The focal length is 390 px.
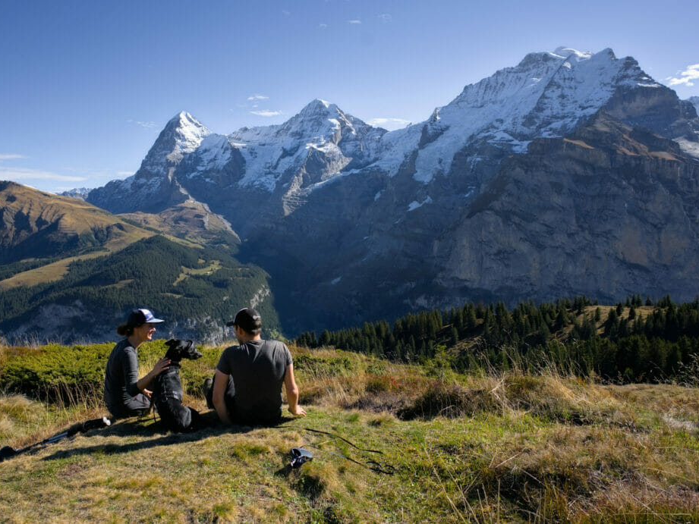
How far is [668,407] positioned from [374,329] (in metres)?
59.1

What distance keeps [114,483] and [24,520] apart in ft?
3.10

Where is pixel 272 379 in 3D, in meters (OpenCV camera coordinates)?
(-1.38, 2.11, 6.86)

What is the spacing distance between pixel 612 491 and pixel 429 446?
2.43 meters

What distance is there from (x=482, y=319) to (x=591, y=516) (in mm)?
63388

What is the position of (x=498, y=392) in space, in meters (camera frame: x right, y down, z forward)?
(3.03, 2.68, 7.95)

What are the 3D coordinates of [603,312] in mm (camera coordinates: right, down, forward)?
(37994, 7642, 58696)

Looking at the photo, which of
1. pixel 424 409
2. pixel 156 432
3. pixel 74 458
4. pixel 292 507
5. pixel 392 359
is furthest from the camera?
pixel 392 359

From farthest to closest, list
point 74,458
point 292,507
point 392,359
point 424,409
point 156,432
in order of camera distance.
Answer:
point 392,359
point 424,409
point 156,432
point 74,458
point 292,507

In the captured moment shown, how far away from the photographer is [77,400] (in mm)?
9943

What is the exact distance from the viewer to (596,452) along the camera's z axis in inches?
198

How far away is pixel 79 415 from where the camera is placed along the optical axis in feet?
27.2

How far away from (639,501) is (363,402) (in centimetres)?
589

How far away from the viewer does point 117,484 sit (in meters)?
4.97

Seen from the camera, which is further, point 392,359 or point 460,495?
point 392,359

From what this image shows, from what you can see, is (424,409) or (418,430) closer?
(418,430)

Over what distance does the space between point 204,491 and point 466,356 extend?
116 ft

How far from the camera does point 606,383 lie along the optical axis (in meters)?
16.6

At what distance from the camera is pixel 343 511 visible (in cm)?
461

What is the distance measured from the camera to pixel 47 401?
9837mm

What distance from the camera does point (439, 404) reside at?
8237mm

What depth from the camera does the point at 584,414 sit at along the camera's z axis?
6.73 metres
